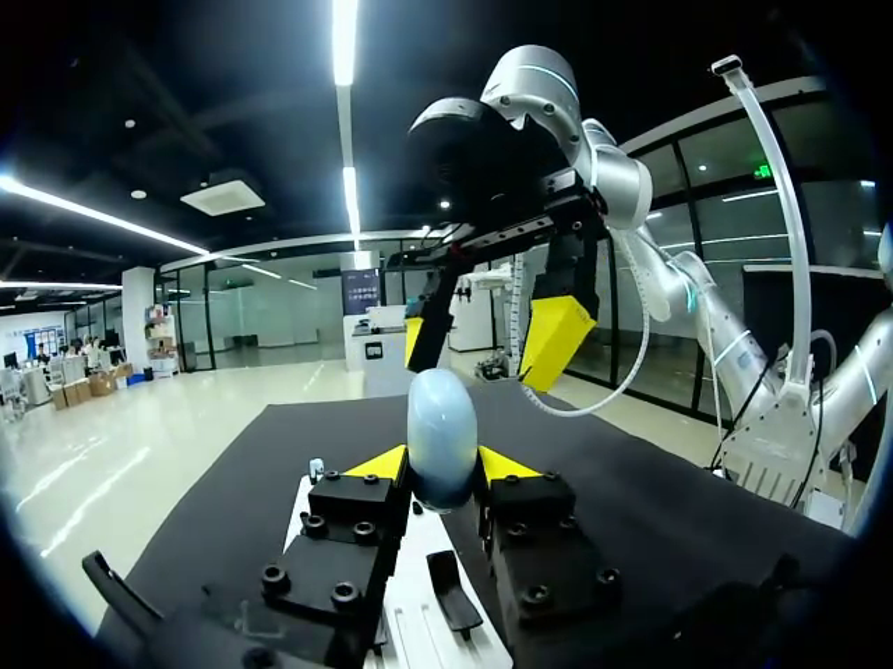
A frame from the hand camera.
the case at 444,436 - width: 2.4 centimeters
